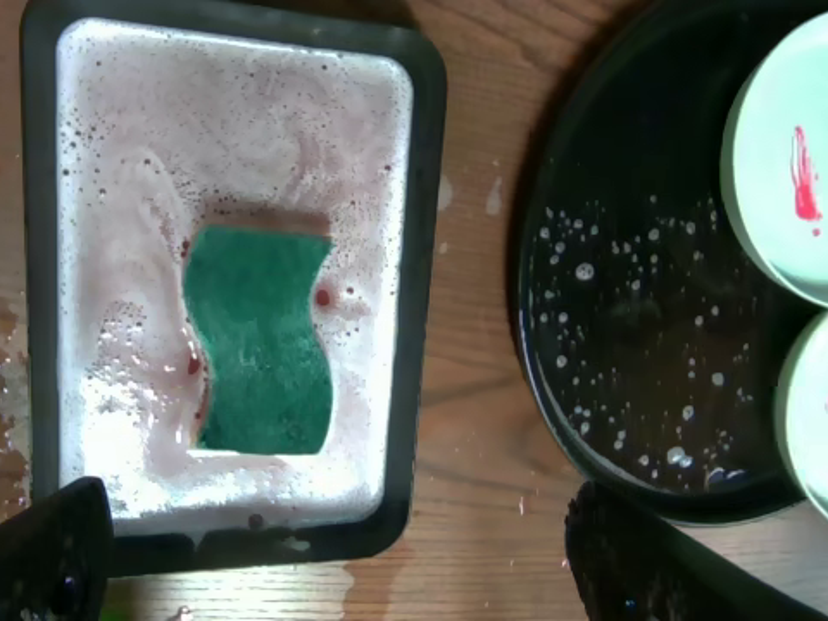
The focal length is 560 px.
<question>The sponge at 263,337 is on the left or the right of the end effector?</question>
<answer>Left, that's it.</answer>
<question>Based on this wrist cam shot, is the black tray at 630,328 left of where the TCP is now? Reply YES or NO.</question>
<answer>NO.</answer>
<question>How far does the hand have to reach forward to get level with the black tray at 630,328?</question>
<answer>Around 24.7 centimeters to go.</answer>
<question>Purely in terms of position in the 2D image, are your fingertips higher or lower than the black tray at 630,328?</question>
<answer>In the 2D image, the fingertips appear lower than the black tray at 630,328.</answer>
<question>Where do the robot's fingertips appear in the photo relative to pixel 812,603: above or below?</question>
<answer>The robot's fingertips appear above pixel 812,603 in the photo.</answer>
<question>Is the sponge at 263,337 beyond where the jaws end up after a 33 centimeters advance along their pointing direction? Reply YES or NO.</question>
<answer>NO.</answer>
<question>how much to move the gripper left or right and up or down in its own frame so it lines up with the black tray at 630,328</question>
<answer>It's 18.5 centimeters right and 9.5 centimeters down in the gripper's frame.</answer>
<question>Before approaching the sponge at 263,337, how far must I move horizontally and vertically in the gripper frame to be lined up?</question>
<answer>In the gripper's own frame, pointing the fingers straight at the sponge at 263,337 calls for a shift of 3.8 centimeters left and 6.1 centimeters down.</answer>
